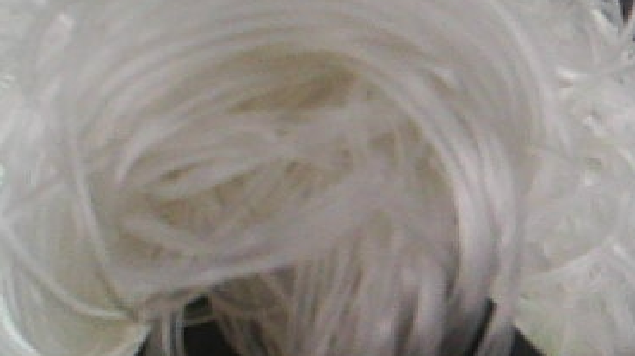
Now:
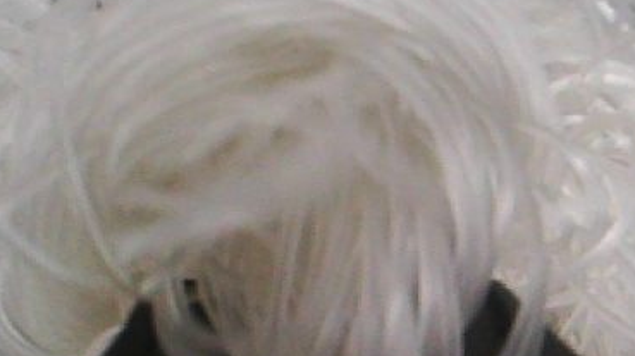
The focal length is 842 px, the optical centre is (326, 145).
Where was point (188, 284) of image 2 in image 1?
moved
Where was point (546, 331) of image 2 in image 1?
on the gripper
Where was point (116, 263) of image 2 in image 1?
moved
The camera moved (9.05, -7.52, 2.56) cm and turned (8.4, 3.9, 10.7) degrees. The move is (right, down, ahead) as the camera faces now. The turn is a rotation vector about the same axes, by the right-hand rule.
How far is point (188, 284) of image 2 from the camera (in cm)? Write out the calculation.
In image 1: it moved, so can't triangulate
Depth by eye ≈ 10.4 cm
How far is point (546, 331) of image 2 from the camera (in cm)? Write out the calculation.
In image 1: it moves with the camera, so can't triangulate
Depth by eye ≈ 9.8 cm
